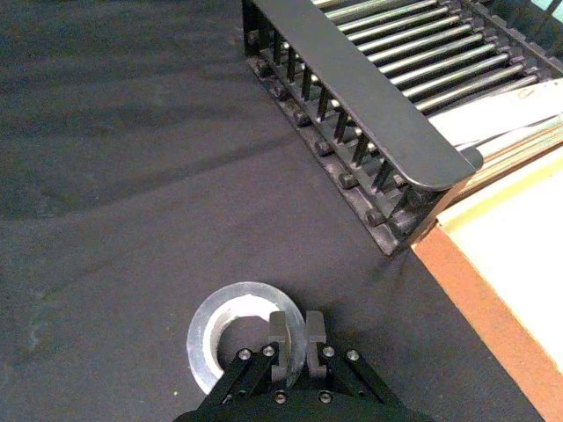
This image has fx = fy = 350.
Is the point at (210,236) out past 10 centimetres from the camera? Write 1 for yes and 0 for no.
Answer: 1
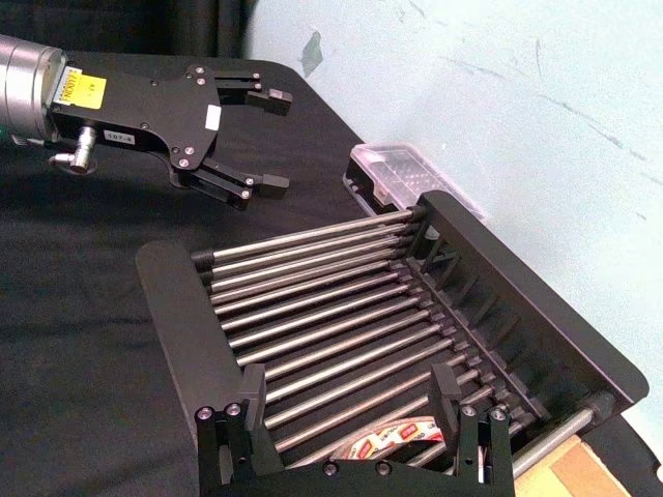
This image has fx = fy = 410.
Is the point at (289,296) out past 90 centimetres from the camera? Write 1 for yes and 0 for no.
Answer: 0
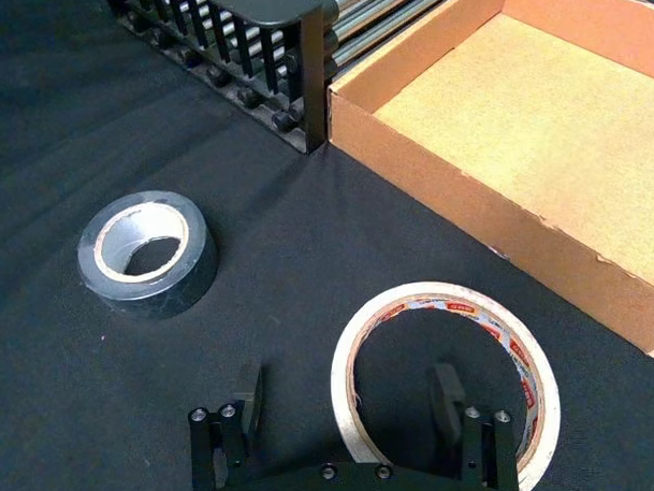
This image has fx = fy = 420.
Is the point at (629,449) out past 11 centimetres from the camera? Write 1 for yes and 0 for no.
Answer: 1
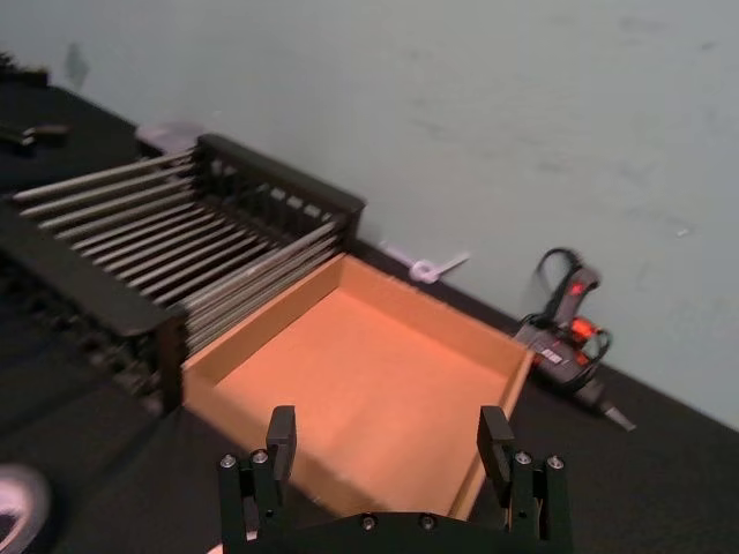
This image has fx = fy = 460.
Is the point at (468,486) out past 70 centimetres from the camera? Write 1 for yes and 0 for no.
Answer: 0
